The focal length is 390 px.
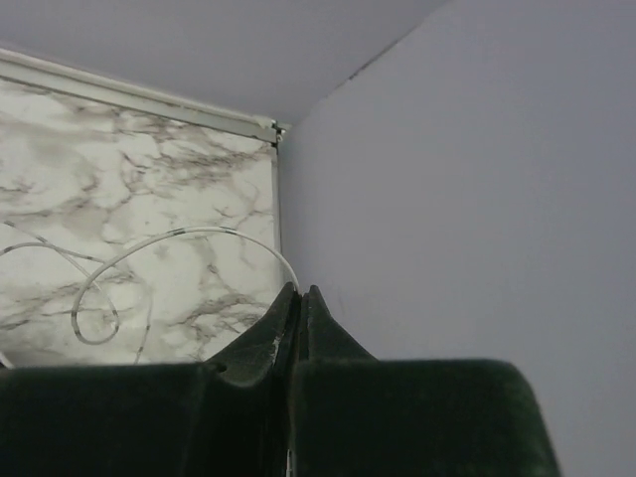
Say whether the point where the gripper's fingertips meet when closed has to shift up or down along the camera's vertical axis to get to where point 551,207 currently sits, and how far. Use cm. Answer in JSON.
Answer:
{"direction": "up", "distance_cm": 4.5}

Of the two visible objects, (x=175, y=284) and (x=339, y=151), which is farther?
(x=339, y=151)

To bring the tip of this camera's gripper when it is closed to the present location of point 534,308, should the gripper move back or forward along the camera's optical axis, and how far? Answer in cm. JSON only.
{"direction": "forward", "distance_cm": 14.5}

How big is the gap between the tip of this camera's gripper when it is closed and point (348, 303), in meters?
0.317

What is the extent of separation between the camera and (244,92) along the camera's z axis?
49.3 centimetres

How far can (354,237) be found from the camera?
459 mm

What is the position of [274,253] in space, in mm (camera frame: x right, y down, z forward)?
(-61, 17, 517)

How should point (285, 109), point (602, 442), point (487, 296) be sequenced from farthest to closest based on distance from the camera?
1. point (285, 109)
2. point (487, 296)
3. point (602, 442)

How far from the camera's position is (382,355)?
413mm

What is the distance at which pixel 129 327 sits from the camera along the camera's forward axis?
15.59 inches

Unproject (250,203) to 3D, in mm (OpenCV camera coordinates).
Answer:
(-91, -50, 508)

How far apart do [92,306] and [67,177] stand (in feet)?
0.434

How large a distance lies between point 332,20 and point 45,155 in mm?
314

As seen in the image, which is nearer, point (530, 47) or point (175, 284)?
point (530, 47)

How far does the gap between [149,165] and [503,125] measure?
365 millimetres

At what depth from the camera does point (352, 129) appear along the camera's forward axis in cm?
47.4

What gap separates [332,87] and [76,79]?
0.291m

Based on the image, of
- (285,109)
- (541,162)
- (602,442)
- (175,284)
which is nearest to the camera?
(602,442)

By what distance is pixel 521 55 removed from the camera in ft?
1.025

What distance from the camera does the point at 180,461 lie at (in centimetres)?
3.1

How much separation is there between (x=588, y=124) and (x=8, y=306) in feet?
1.615

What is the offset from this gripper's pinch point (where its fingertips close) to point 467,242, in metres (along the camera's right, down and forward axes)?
(0.135, -0.018, 0.193)

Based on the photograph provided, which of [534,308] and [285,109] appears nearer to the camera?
[534,308]

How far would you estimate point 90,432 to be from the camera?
3.0 cm

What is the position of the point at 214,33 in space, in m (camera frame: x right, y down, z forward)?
(-0.108, -0.211, 0.391)

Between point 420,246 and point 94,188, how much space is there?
1.111 feet

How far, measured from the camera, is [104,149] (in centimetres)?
41.4
